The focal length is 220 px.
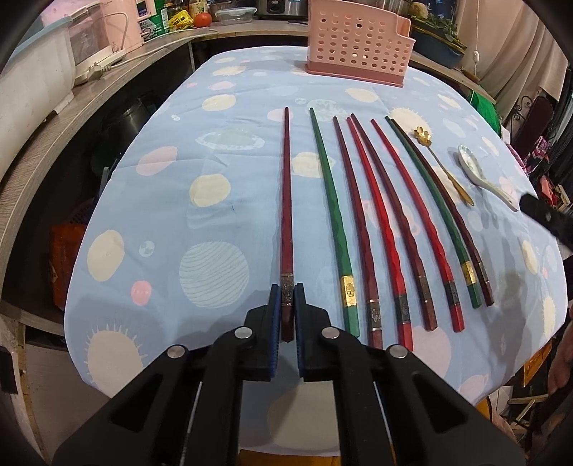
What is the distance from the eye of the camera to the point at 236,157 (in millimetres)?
189

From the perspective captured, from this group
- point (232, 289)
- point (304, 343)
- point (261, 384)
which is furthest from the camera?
point (232, 289)

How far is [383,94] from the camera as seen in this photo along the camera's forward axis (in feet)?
0.900

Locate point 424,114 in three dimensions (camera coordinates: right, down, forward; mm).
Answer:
(213, -182, 255)

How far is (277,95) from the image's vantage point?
25.1 centimetres

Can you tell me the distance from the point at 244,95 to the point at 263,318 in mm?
279

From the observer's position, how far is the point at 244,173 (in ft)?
0.588

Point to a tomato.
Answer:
[202,17]

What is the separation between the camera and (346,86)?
0.909ft

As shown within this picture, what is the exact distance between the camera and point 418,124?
0.775 ft

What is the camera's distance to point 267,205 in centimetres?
16.3

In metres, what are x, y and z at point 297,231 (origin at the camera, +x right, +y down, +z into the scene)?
(0.007, -0.001, 0.154)

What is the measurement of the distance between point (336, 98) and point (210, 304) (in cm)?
28.4

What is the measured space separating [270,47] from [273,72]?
8.95 inches

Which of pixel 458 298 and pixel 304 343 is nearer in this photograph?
pixel 304 343

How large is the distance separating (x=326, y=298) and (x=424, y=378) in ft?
0.287

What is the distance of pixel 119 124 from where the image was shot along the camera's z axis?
0.364 meters

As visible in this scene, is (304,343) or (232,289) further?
(232,289)

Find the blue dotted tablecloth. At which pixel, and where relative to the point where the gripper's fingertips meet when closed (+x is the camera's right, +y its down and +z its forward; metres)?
[215,222], offset (-0.052, -0.042, 0.025)
